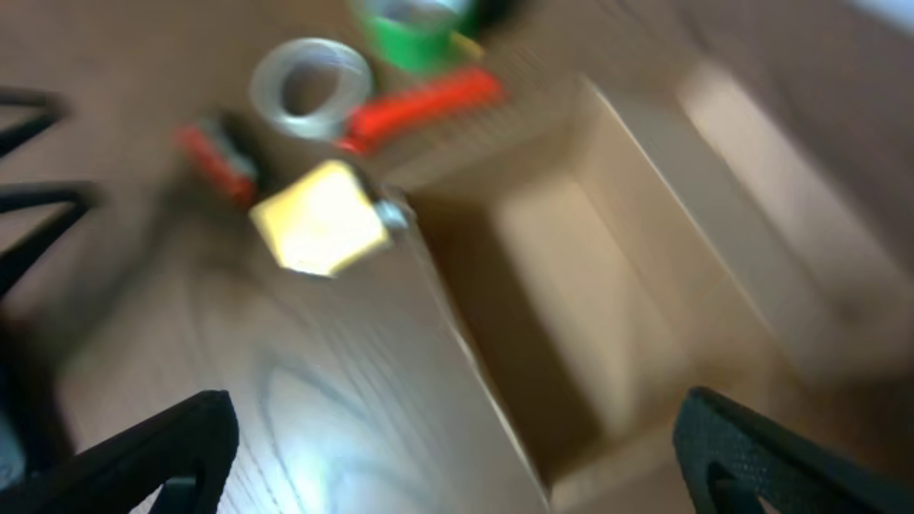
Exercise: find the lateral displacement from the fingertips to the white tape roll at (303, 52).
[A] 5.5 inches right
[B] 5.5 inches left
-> [B] 5.5 inches left
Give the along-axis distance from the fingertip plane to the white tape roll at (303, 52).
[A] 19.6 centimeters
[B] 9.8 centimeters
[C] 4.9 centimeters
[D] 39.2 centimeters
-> [D] 39.2 centimeters
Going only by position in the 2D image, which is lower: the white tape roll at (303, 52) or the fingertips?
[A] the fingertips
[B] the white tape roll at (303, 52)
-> [A] the fingertips
